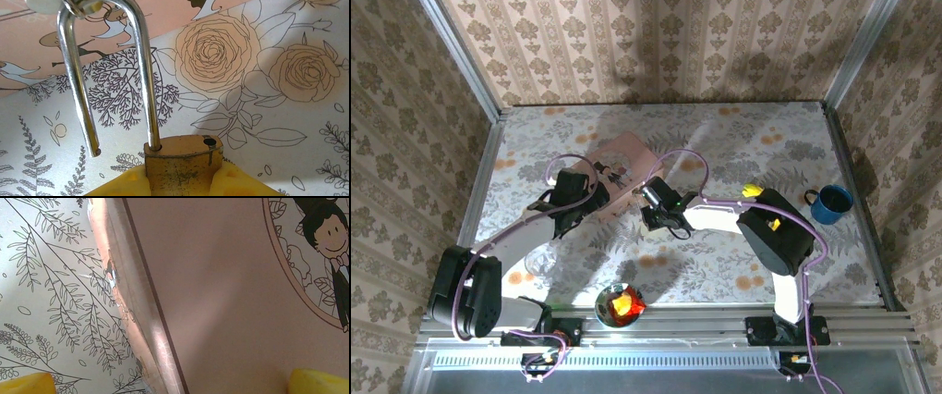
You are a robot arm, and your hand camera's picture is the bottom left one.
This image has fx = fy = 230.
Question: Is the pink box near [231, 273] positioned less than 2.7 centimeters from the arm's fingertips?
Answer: No

